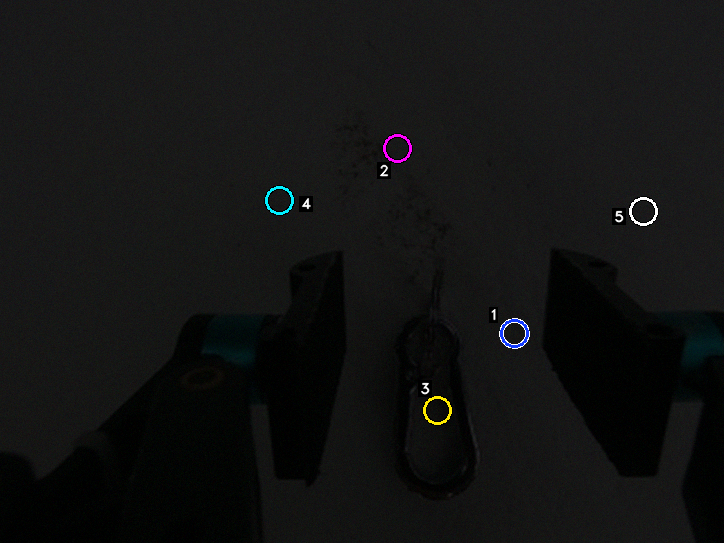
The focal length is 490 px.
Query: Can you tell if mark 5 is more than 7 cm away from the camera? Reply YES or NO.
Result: YES
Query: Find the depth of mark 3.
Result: Mark 3 sits about 13.4 cm away.
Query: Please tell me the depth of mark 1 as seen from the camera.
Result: I'd estimate 13.5 cm.
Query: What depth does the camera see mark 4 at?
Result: 14.6 cm.
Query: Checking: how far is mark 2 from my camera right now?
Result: 14.5 cm from the camera.
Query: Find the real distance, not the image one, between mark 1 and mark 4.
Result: I get 7.8 cm.
